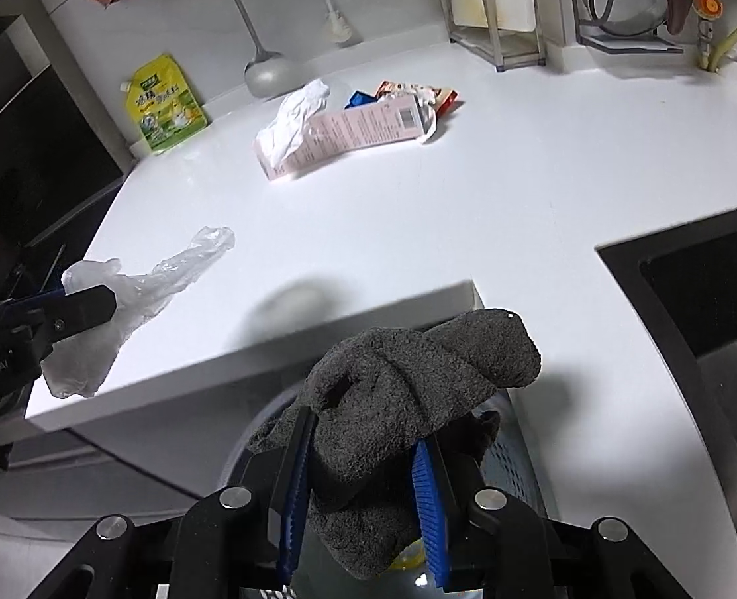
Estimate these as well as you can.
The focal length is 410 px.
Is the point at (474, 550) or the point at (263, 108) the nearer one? point at (474, 550)
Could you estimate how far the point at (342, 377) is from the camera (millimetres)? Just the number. 115
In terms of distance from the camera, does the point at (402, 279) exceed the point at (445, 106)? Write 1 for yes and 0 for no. 0
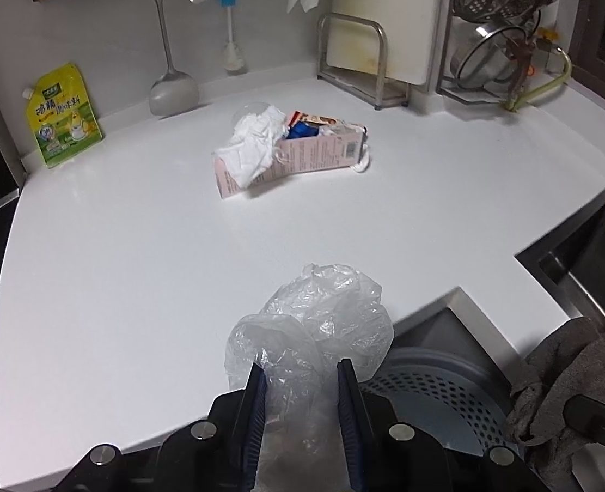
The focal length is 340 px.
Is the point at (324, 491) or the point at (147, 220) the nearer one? point at (324, 491)
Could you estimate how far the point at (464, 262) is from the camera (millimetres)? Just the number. 319
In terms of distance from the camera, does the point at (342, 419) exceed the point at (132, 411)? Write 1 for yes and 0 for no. 0
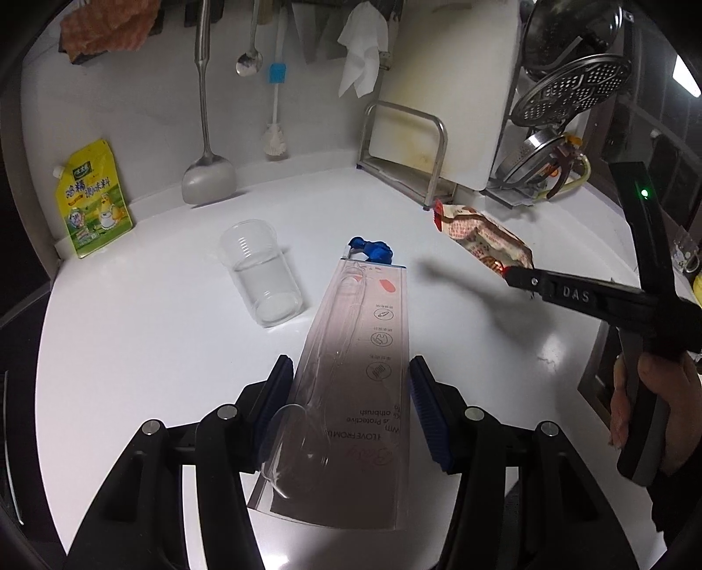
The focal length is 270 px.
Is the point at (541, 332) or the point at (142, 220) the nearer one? point at (541, 332)
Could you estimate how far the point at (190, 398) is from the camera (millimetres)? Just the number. 187
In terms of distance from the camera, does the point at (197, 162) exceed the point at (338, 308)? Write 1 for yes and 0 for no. 1
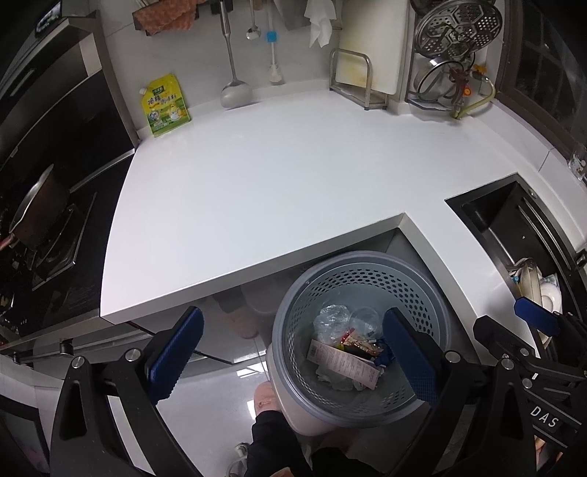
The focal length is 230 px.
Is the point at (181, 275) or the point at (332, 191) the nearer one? point at (181, 275)
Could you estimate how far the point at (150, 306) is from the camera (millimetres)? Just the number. 255
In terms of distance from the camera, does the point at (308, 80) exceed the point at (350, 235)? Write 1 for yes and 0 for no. 1
